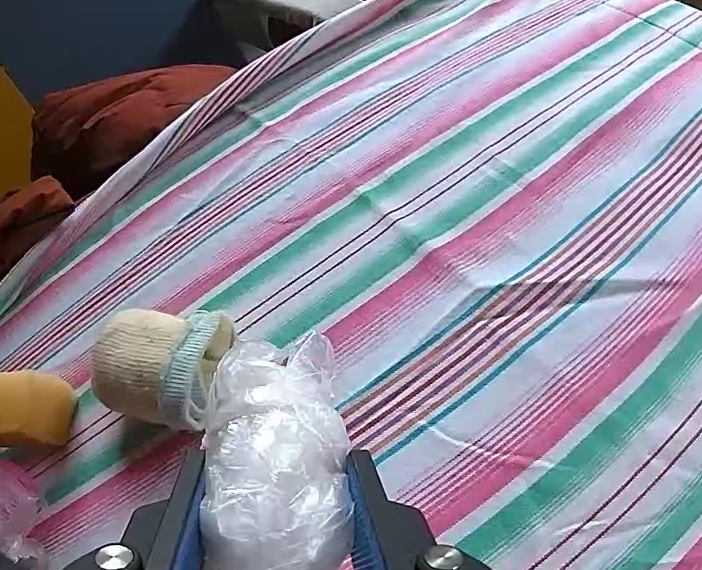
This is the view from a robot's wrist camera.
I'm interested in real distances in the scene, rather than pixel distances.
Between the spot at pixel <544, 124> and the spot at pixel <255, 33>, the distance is 41 inches.
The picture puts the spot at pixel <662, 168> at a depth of 9 inches.
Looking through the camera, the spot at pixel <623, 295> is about 8 inches away.
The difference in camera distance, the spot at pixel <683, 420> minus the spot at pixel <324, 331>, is -3 inches.
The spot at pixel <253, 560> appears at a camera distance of 3 inches.
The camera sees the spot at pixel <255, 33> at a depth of 44 inches.
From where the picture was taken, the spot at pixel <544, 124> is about 11 inches away.
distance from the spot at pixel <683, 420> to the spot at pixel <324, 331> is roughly 7 inches
